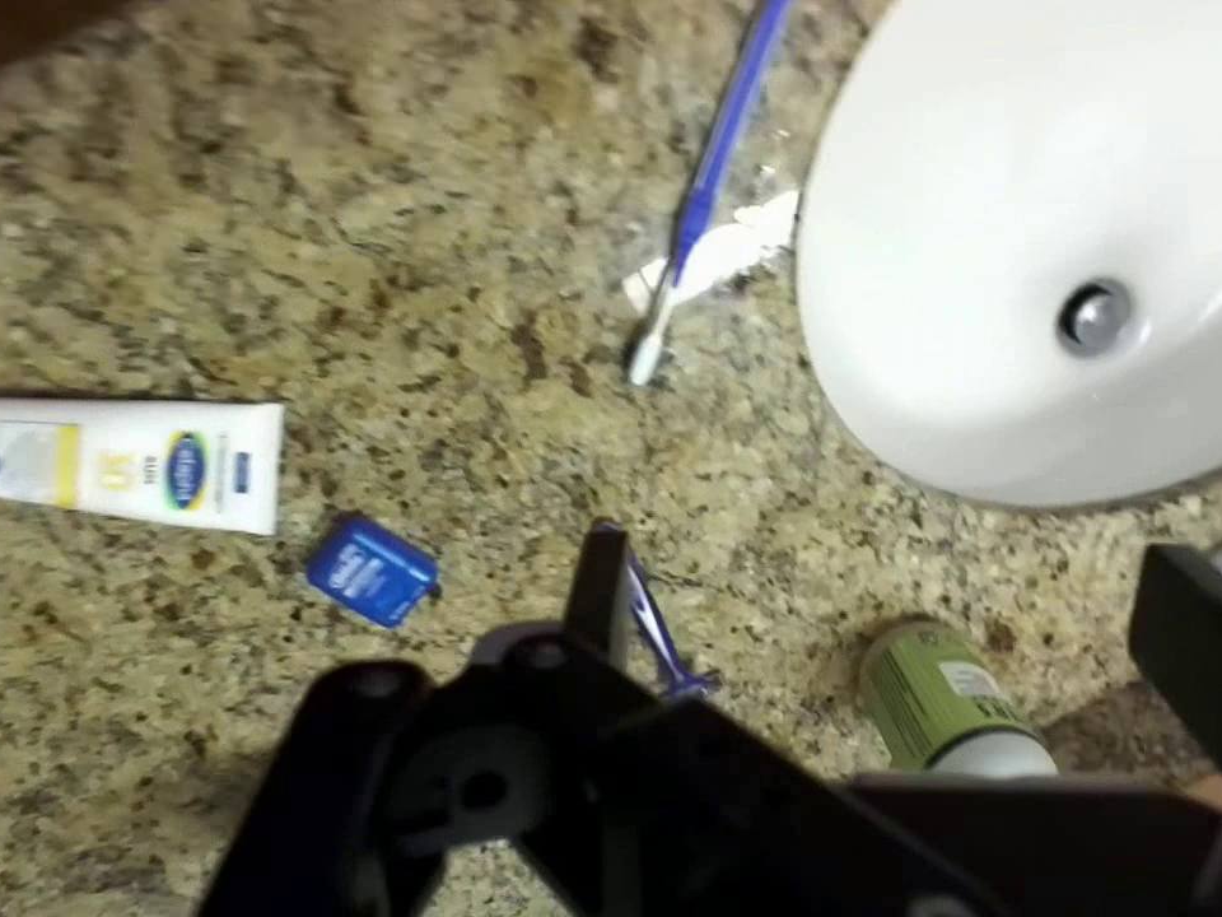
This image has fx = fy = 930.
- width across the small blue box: 5 cm.
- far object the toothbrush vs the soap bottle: The soap bottle.
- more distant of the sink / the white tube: The sink.
